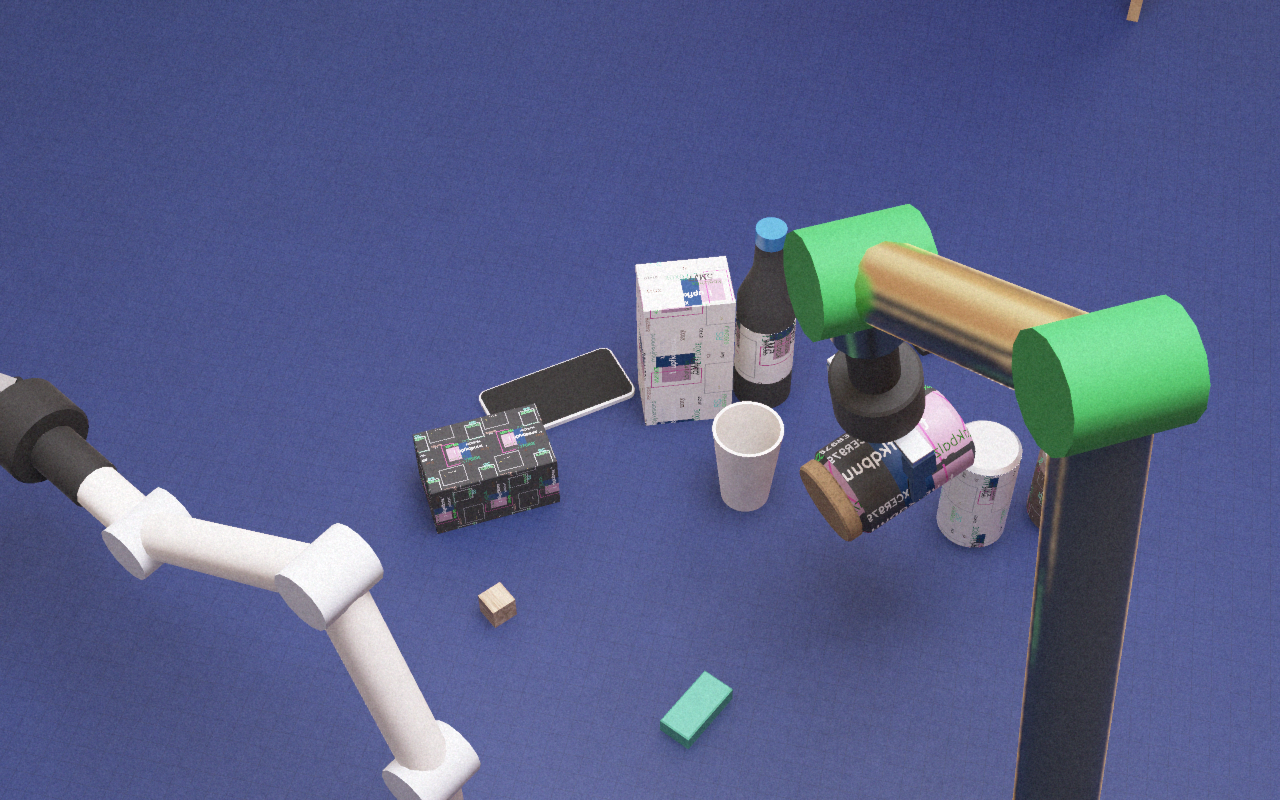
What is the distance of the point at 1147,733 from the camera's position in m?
1.575

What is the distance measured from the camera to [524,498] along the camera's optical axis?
172.7 centimetres

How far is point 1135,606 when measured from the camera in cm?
166.2

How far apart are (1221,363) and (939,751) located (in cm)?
57.2

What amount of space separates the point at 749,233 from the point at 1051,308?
0.936 m

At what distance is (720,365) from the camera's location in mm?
1753

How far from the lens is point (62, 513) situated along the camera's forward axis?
1.749 metres

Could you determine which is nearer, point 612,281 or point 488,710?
point 488,710

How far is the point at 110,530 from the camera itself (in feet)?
4.660

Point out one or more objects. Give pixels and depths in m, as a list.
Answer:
- can (981, 488): 1.631 m
- jar (877, 474): 1.462 m

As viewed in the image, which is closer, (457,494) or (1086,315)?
(1086,315)

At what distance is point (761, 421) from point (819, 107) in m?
0.571

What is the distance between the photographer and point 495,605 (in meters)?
1.642

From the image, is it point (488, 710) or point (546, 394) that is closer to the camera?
point (488, 710)

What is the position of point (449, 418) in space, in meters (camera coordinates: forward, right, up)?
(1.821, -0.197, -0.019)

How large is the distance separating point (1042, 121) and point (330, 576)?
121.5 centimetres

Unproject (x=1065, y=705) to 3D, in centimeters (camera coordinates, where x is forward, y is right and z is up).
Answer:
(119.2, 28.8, -20.7)

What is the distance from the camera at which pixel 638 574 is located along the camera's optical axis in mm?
1693
